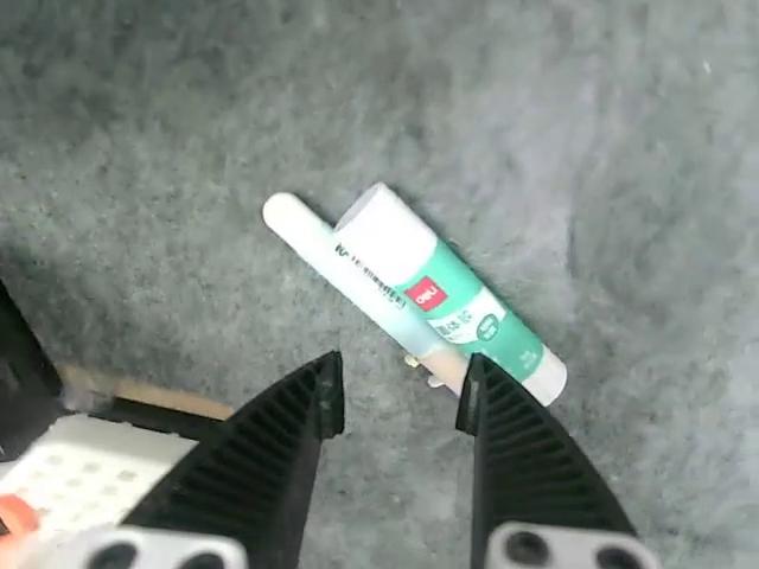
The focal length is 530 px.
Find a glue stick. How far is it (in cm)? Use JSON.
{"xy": [381, 228], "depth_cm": 13.8}
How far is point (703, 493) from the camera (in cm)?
19.7
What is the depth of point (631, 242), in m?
0.158
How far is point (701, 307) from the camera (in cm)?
16.8
